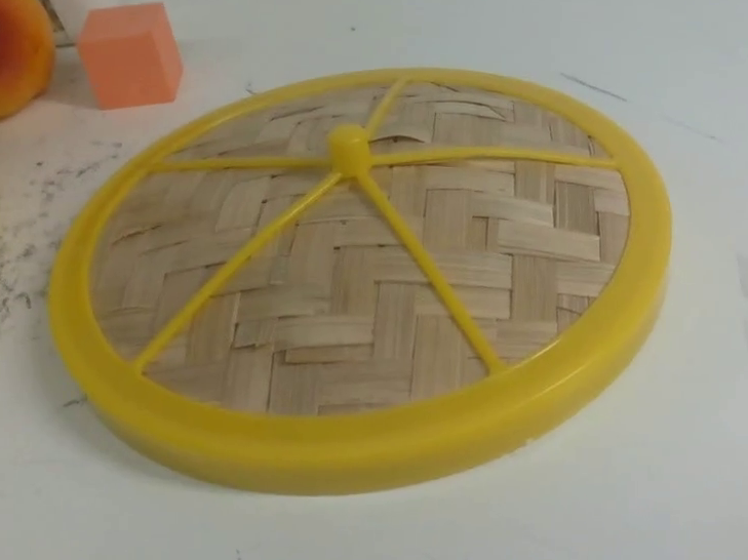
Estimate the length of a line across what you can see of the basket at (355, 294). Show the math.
Real size ≈ 21.1 cm
Edges: (55, 339), (669, 224)
Size in the image = √((669 - 55)² + (339 - 224)²) = 625 px
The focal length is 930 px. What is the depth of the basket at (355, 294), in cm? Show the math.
Distance = focal length · real size / size in the image = 930 · 21.1 / 625 = 31.4 cm
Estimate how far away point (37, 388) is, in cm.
32.4
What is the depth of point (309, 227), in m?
0.317
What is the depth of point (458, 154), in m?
0.336
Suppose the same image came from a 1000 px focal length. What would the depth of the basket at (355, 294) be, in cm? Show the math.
Distance = focal length · real size / size in the image = 1000 · 21.1 / 625 = 33.8 cm
